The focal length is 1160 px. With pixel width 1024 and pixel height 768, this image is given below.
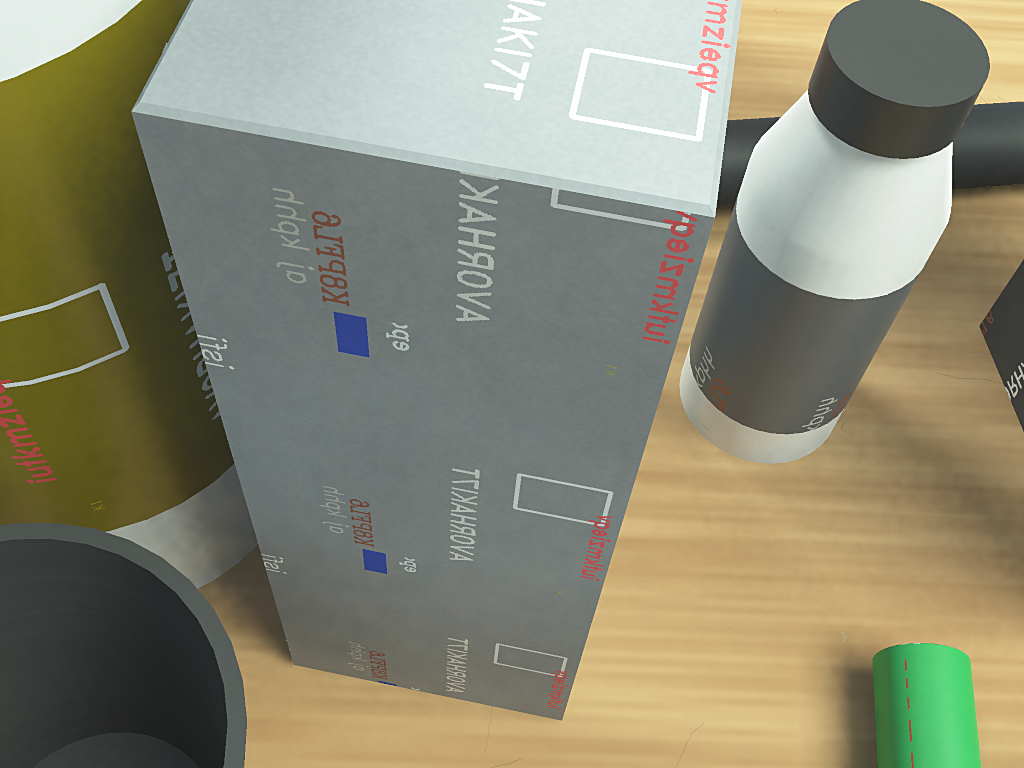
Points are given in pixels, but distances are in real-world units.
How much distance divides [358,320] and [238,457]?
49 mm

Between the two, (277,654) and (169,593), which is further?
(277,654)

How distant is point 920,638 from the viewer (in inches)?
10.87

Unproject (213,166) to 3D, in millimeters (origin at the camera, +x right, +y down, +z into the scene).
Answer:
(-33, -24, 127)

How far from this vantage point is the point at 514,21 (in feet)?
0.43

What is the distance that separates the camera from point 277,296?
14.5cm

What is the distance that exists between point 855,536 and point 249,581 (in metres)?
0.15

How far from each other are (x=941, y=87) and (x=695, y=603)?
0.429 ft

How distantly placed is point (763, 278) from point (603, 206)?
0.14m

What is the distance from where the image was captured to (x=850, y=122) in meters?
0.21

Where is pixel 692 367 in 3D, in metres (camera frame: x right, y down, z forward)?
(0.046, -0.004, 0.296)

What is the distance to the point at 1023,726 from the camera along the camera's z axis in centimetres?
26.6

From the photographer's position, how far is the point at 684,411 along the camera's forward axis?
0.31m

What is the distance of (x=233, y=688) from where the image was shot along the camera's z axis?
18.4 cm

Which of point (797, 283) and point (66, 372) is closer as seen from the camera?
point (66, 372)

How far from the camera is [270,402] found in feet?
0.55

